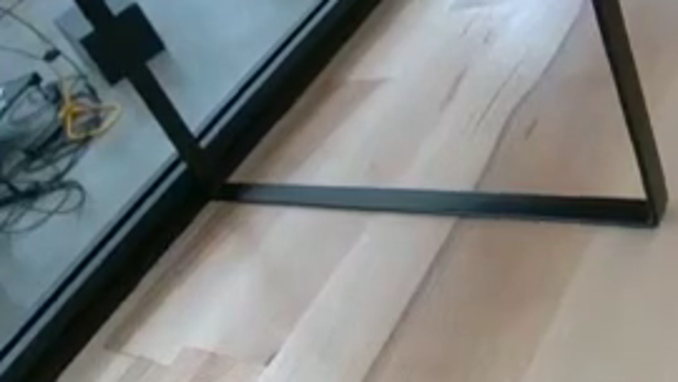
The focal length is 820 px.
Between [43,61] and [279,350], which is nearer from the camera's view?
[279,350]

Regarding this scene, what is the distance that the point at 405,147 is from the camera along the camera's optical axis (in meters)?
0.334

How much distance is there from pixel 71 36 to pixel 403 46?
3120 millimetres

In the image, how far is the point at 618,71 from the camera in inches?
8.37

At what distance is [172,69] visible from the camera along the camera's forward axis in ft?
9.929

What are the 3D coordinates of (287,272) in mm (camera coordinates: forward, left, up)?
(303, 19, -31)

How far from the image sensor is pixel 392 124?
13.85 inches

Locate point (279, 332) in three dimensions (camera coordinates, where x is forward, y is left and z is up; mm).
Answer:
(276, 20, -49)

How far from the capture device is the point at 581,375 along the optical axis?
20.9 centimetres

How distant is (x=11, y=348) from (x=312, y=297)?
0.126 metres

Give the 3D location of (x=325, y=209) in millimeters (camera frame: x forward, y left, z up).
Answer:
(324, 6, -8)

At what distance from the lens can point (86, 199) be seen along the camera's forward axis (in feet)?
8.266

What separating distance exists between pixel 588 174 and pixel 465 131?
0.214 ft

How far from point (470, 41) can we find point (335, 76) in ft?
0.234

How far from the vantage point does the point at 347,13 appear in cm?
44.0

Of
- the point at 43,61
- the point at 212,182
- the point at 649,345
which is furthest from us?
the point at 43,61

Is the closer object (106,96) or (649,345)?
(649,345)

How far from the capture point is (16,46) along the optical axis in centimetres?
368.7

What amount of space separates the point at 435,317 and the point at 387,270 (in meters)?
0.034

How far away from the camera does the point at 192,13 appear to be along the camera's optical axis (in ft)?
11.173

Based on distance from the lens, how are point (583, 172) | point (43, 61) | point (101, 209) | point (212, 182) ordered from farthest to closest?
point (43, 61)
point (101, 209)
point (212, 182)
point (583, 172)

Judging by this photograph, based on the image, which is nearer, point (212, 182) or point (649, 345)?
point (649, 345)

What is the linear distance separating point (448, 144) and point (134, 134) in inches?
99.42
